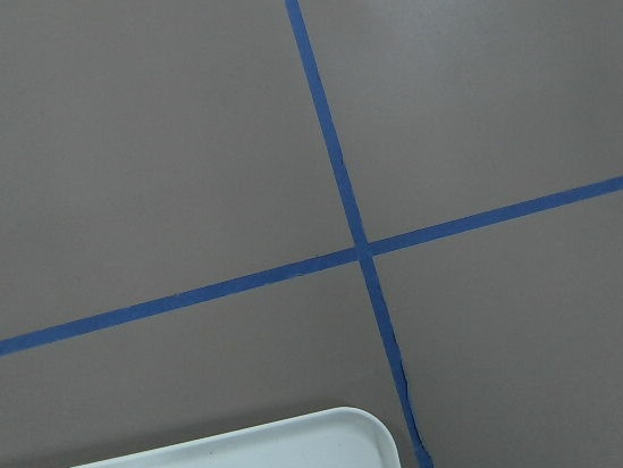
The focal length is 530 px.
| pixel (485, 402) depth (millimetres) | 358 |
| pixel (170, 242) / pixel (369, 393) distance (millimetres) | 172 |
| pixel (99, 159) range from camera (millimetres) | 381 |
